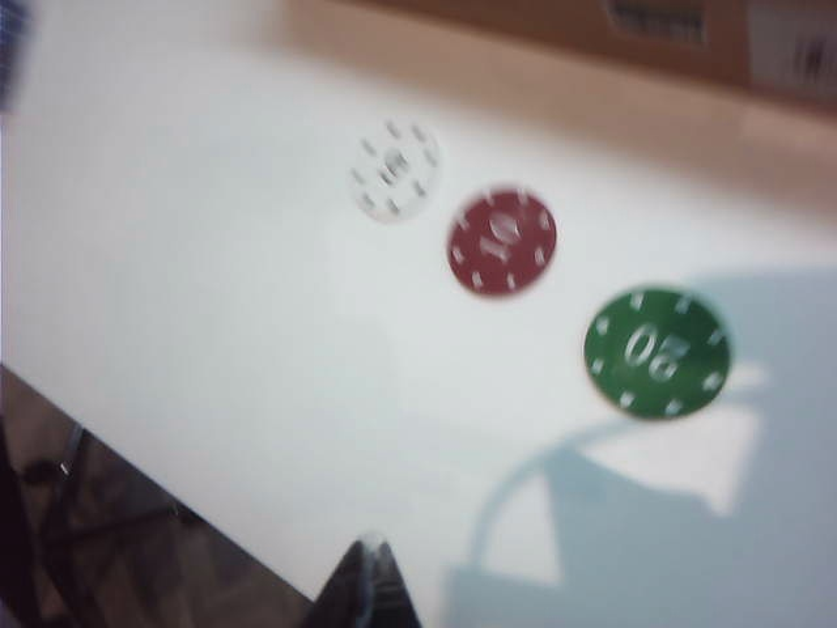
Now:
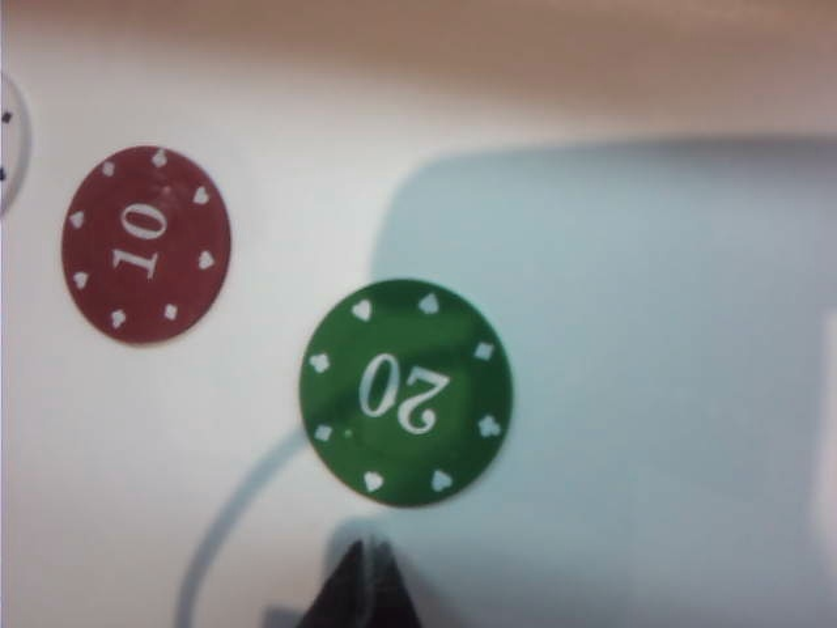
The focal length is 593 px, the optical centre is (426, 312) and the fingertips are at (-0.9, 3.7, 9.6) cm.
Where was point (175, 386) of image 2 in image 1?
[502, 324]
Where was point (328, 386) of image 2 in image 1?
[605, 342]
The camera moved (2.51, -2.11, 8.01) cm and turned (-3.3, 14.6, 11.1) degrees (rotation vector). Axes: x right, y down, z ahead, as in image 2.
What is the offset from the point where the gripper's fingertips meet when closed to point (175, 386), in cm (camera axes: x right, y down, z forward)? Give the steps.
Same point in image 1: (502, 324)
Lens distortion: small
With the camera's turn undone = (502, 324) rotated by (3.3, -14.6, -11.1) degrees = (349, 290)
Parallax in x = 349 − 175 = 174 px
Pixels from centre = 349 − 426 = -77 px
Depth = (focal length × move right − pixels from centre × move ahead) / parallax = (593 × 2.51 − (-77) × 8.01) / 174 = (1488.43 − (-616.77)) / 174 = 2105.2 / 174 = 12.1 cm
Right of the camera = (x − centre x) × depth / focal length = (175 − 426) × 12.1 / 593 = -5.1 cm
Down from the camera = (y − centre y) × depth / focal length = (386 − 312) × 12.1 / 593 = 1.5 cm
From the fingertips = (right, down, depth) − fingertips = (-5.1, 1.5, 12.1) − (-0.9, 3.7, 9.6) = (-4.2, -2.2, 2.5) cm
Between the fingers? no
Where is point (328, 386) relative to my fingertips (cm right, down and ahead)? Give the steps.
Same point in image 1: (605, 342)
Lens distortion: small
With the camera's turn undone = (605, 342) rotated by (3.3, -14.6, -11.1) degrees = (449, 288)
Parallax in x = 449 − 328 = 121 px
Pixels from centre = 449 − 426 = 23 px
Depth = (focal length × move right − pixels from centre × move ahead) / parallax = (593 × 2.51 − 23 × 8.01) / 121 = (1488.43 − 184.23) / 121 = 1304.2 / 121 = 10.8 cm
Right of the camera = (x − centre x) × depth / focal length = (328 − 426) × 10.8 / 593 = -1.8 cm
Down from the camera = (y − centre y) × depth / focal length = (386 − 312) × 10.8 / 593 = 1.3 cm
From the fingertips = (right, down, depth) − fingertips = (-1.8, 1.3, 10.8) − (-0.9, 3.7, 9.6) = (-0.9, -2.4, 1.2) cm
Between the fingers? no
